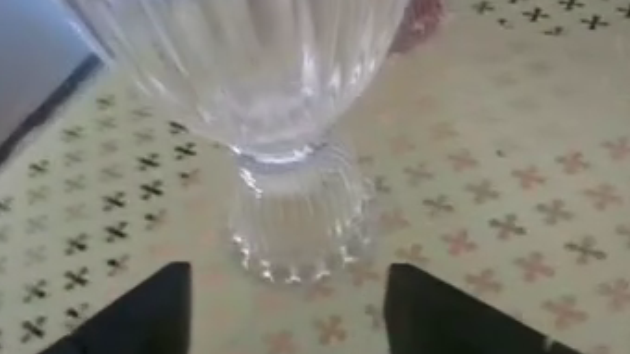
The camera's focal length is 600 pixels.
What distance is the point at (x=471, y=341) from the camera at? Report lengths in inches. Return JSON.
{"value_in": 3.1}
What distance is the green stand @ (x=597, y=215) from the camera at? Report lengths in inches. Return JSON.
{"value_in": 5.5}
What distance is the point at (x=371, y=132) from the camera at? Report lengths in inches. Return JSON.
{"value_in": 6.6}
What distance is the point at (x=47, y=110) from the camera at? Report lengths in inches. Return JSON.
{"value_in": 67.6}
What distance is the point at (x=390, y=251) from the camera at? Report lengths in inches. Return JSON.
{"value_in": 5.5}
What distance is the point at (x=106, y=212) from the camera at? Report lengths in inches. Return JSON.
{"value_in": 6.2}
